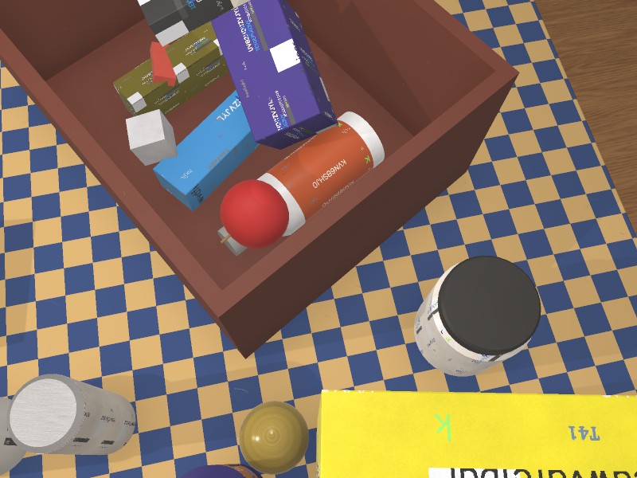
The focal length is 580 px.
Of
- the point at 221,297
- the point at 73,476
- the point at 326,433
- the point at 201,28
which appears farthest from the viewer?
the point at 201,28

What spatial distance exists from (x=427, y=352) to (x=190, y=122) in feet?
1.141

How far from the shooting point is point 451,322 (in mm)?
445

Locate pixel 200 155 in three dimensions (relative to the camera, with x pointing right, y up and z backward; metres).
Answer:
(-0.117, 0.082, -0.574)

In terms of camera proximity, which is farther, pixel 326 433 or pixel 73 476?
pixel 73 476

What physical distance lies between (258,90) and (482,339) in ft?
0.917

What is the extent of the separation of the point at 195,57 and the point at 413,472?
1.589 feet

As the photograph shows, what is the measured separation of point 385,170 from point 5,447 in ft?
1.237

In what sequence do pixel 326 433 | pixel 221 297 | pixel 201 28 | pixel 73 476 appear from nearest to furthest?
1. pixel 326 433
2. pixel 221 297
3. pixel 73 476
4. pixel 201 28

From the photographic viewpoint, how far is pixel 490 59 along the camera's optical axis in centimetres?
46.3

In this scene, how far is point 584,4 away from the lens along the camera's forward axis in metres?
1.486

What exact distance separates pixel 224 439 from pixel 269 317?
12.6 centimetres

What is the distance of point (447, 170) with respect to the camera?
54.6 cm

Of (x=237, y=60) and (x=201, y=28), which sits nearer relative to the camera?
(x=237, y=60)

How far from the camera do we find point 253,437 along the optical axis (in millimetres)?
469

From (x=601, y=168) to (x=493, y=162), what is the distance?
0.380 ft

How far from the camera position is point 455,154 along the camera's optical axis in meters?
0.521

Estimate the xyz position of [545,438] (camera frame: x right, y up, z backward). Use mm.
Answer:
(104, -92, -267)

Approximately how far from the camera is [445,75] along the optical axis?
515 millimetres

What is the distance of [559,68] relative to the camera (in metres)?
0.667

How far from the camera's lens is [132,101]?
0.586 m

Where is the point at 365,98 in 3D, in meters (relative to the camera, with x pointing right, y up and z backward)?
(0.053, 0.156, -0.646)

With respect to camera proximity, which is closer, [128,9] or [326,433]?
[326,433]
